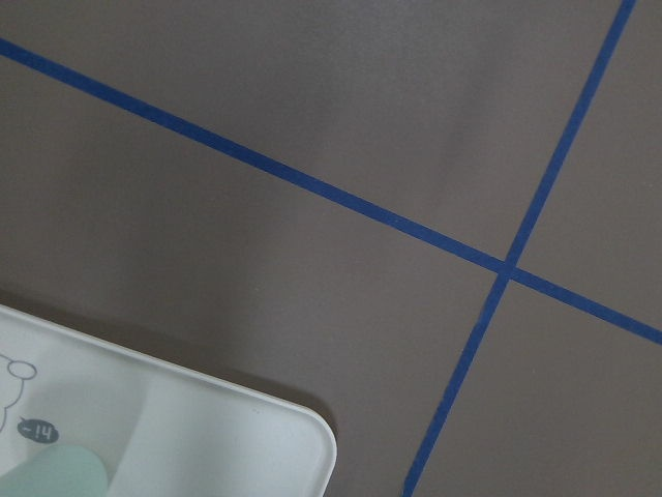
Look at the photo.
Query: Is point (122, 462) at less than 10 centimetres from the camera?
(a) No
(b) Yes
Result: (a) No
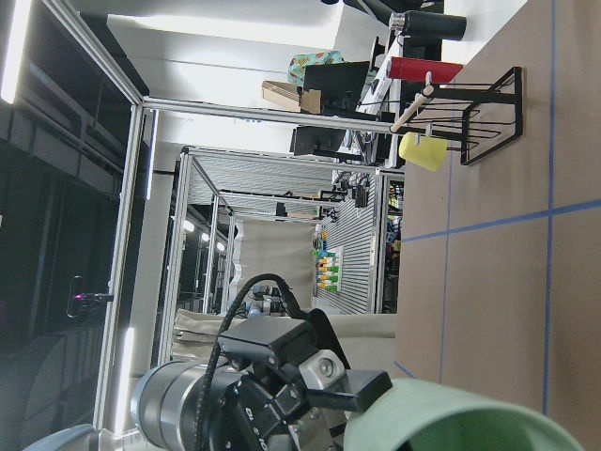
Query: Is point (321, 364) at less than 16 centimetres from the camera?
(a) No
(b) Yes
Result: (a) No
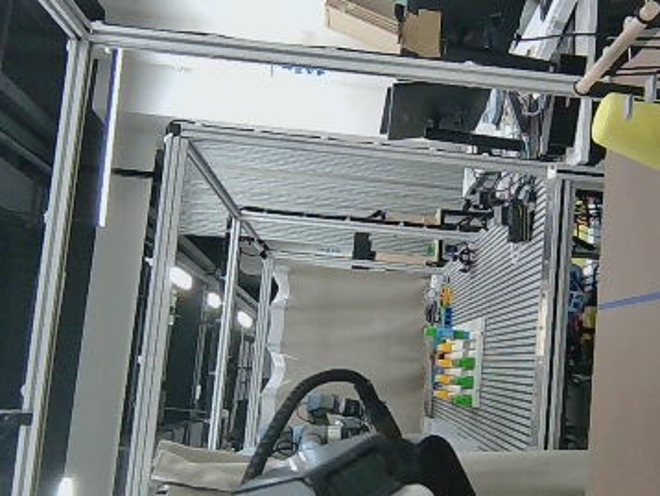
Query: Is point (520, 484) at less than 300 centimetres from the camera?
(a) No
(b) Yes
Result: (b) Yes
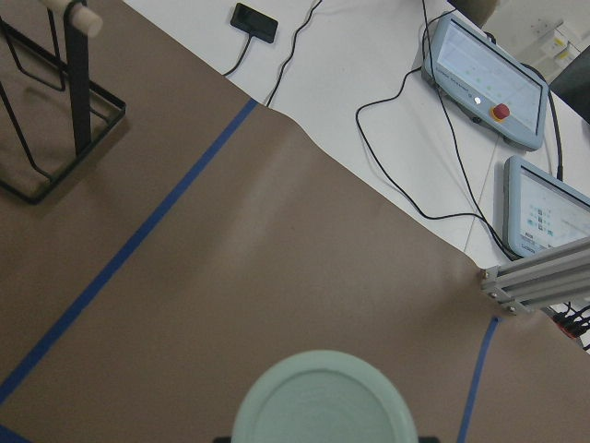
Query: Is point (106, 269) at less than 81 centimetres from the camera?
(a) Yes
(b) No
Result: (a) Yes
